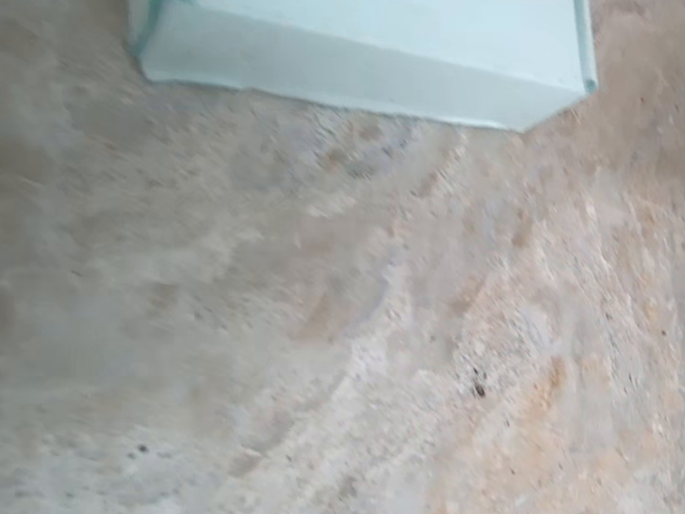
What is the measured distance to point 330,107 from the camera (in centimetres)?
19.9

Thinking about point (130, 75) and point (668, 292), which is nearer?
point (130, 75)

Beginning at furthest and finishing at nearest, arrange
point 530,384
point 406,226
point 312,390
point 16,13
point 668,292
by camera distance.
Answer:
point 668,292
point 530,384
point 406,226
point 312,390
point 16,13

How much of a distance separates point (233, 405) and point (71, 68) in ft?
0.309

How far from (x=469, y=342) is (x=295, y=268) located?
2.94 inches

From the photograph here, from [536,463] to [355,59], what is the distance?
166mm

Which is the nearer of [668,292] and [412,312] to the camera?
[412,312]

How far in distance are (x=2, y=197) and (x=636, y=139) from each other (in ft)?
0.893

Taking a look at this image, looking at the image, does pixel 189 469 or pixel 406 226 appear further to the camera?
pixel 406 226

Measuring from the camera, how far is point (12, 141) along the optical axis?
160 millimetres

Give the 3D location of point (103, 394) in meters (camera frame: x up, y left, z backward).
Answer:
(-0.032, 0.057, -0.163)

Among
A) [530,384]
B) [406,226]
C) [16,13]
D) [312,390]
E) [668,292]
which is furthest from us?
[668,292]

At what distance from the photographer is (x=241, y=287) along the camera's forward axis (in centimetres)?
18.0

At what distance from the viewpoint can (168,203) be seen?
0.173 m

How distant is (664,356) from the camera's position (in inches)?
10.76

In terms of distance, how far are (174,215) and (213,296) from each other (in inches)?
0.93

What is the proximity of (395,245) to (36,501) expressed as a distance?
116mm

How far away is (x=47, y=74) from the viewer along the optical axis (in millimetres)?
164

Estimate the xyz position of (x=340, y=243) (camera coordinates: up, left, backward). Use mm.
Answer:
(4, -1, -195)

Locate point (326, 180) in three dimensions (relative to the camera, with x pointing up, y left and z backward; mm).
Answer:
(24, 4, -195)

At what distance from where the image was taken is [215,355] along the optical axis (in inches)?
6.88

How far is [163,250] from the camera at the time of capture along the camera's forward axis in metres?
0.172

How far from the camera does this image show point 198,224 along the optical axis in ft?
0.578
